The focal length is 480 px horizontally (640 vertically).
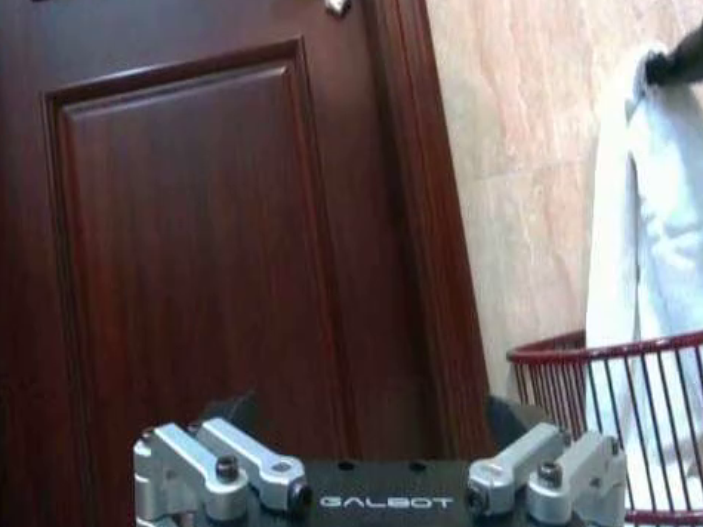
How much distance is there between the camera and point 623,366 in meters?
0.55

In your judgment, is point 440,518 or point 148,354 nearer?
point 440,518

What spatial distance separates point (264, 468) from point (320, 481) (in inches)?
0.65

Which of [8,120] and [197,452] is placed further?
[8,120]

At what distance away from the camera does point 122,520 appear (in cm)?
76.2

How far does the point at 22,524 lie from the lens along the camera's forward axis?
29.29 inches

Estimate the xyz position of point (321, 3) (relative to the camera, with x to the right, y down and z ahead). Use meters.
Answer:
(-0.053, -0.344, 0.840)

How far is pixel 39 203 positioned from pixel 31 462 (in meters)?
0.31

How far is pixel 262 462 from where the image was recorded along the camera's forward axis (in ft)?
0.47

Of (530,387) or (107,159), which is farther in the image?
(107,159)

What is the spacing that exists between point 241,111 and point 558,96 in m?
0.52

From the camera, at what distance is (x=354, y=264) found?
2.668ft

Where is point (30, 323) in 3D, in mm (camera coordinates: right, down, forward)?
(-515, 72, 764)

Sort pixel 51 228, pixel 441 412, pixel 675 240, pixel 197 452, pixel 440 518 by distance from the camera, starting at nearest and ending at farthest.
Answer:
pixel 440 518, pixel 197 452, pixel 675 240, pixel 441 412, pixel 51 228

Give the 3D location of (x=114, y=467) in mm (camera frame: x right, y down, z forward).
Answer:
(-378, 243, 766)

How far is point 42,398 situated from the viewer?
759 millimetres

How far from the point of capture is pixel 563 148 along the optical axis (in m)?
0.75

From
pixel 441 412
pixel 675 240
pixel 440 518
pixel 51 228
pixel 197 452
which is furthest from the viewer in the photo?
pixel 51 228

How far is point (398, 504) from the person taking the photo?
0.13 m

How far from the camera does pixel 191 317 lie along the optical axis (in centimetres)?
79.1

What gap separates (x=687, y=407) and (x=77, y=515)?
84.3 centimetres

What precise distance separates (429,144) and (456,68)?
0.360 feet

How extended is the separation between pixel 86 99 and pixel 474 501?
0.86 m
